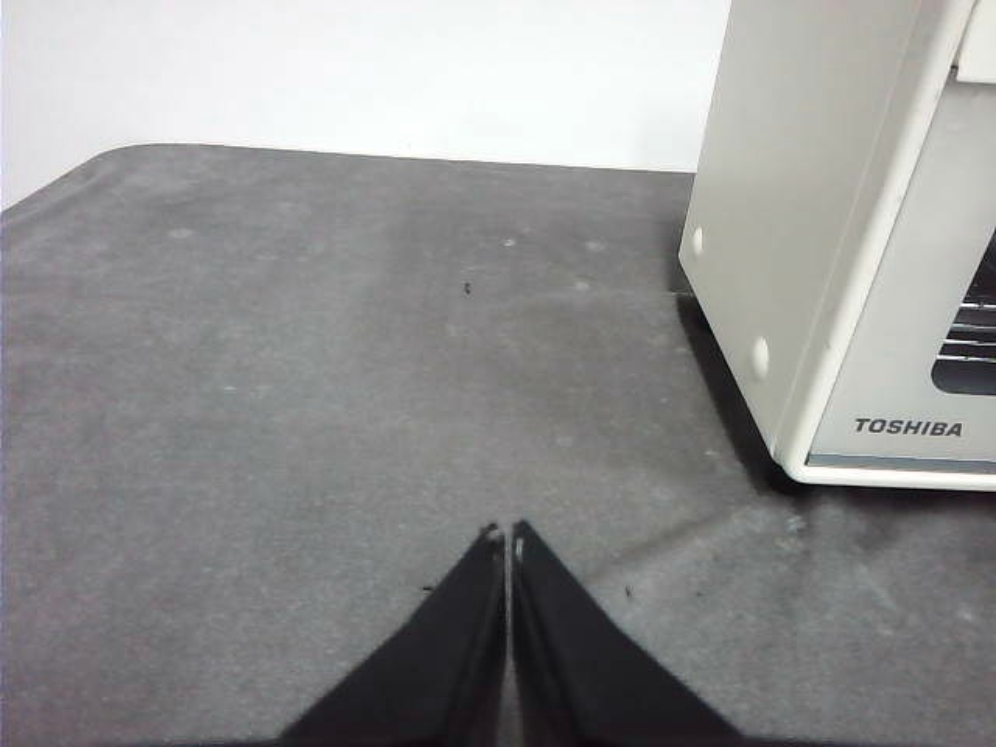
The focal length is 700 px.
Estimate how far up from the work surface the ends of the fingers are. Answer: The drop is 11.5cm.
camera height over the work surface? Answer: It's 20.8cm up.
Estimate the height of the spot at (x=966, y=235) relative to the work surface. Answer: Its height is 13.0cm.
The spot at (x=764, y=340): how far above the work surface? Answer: It's 5.8cm up.
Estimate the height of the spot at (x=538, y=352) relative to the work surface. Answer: Its height is 0.0cm.
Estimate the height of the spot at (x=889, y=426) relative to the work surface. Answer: Its height is 5.2cm.
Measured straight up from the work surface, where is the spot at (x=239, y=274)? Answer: Its height is 0.0cm.
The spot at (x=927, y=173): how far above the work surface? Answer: It's 14.8cm up.
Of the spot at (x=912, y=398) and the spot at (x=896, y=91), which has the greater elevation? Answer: The spot at (x=896, y=91) is higher.
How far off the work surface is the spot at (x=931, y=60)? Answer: It's 17.9cm up.
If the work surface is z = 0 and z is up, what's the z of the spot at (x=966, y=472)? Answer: Its height is 3.2cm.
